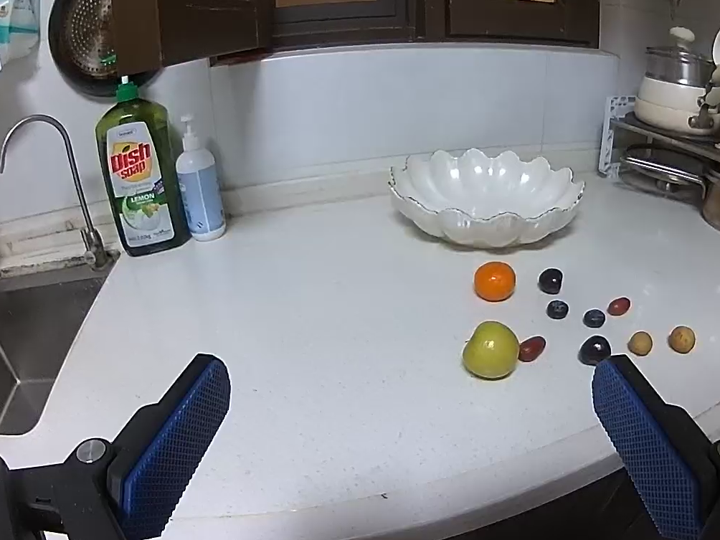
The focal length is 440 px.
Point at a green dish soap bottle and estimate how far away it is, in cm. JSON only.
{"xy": [135, 150], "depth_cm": 51.0}
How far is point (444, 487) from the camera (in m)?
0.265
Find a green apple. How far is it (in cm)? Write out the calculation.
Position in the image: (493, 348)
Opposite edges: (478, 376), (507, 327)
Apparent size = sqrt((507 - 478)^2 + (376 - 327)^2) = 57 px
Physical size: about 4.7 cm
Distance from the camera = focal length * physical size / apparent size = 440 * 4.7 / 57 = 36.3 cm
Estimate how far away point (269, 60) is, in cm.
62.3
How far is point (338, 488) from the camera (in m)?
0.263
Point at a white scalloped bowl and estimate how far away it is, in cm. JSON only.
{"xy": [473, 199], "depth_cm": 70.6}
